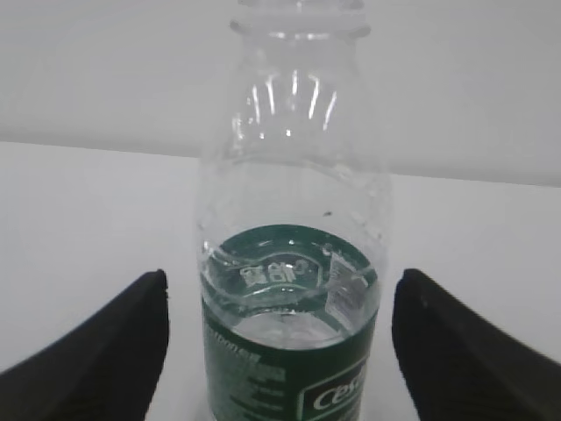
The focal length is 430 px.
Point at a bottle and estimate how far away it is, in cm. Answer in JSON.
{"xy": [301, 354], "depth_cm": 11.9}
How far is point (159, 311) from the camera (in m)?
0.109
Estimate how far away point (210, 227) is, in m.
0.303
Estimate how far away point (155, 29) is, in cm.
35.0
